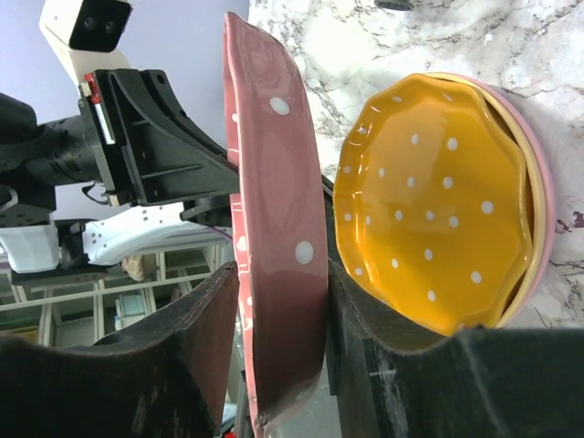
The z-distance from the camera to pixel 60,293 is 260.9 centimeters.
The camera is separated from pixel 71,81 by 61.3 centimeters.
For pixel 335,352 versus pixel 457,271, closer to the camera is pixel 335,352.
From where the picture was taken, pixel 488,290 is about 21.6 centimeters away.
